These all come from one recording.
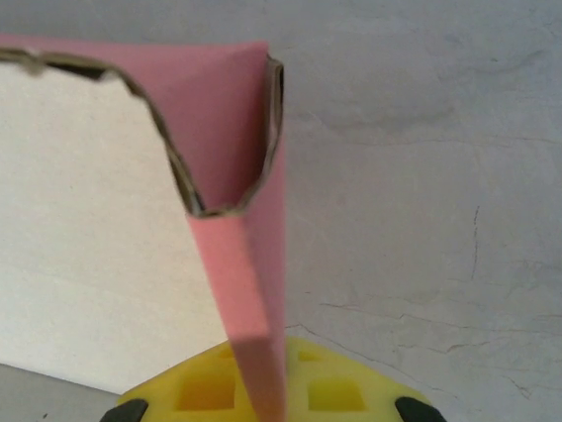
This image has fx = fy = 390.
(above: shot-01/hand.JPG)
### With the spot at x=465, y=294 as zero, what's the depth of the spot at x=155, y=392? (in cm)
Approximately -17 centimetres.

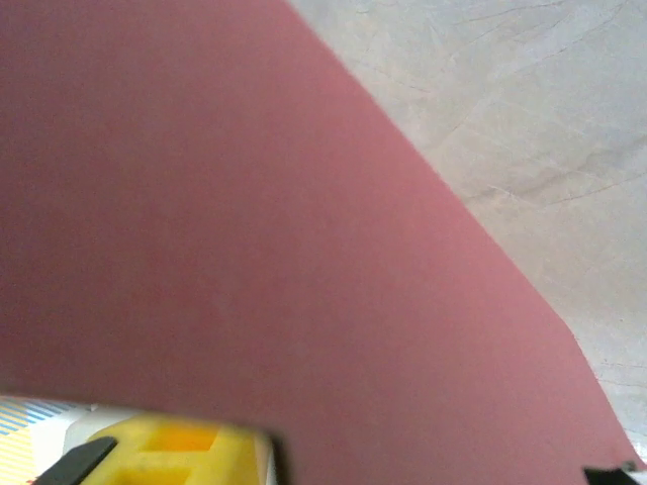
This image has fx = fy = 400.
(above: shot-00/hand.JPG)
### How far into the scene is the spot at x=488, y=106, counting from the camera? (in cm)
Roughly 23 centimetres.

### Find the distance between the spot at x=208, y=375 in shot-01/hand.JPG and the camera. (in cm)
Approximately 7 centimetres.

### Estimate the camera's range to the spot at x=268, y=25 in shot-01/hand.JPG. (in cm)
That's 24 centimetres.

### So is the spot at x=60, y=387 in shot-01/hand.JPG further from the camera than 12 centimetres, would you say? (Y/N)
Y

